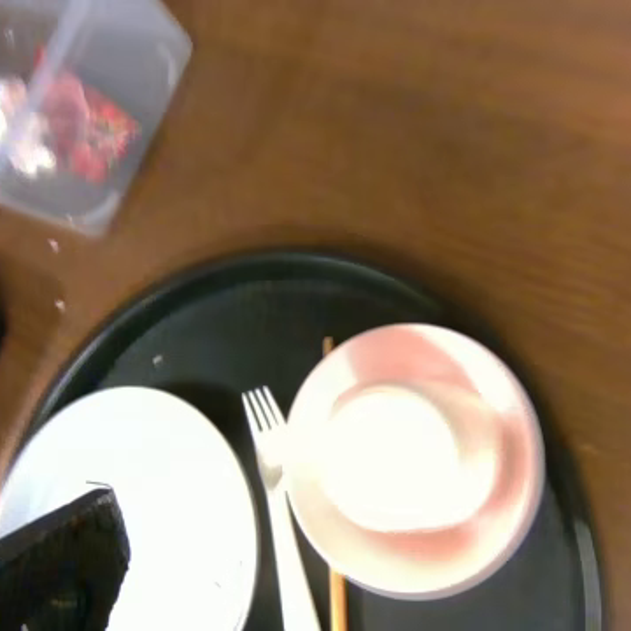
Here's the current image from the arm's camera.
Input: Should I advise someone starting from the cup @ x=412, y=432 to search to the left in the image for the white fork @ x=263, y=412? Return JSON.
Output: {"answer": "yes"}
Input: After a horizontal flip of the image, would the white fork @ x=263, y=412 sit on the left side of the cup @ x=412, y=432? Return JSON.
Output: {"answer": "no"}
Input: Stretching a string straight from the camera to each, which of the white fork @ x=263, y=412 or the cup @ x=412, y=432 needs less string? Return JSON.
Output: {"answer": "the cup"}
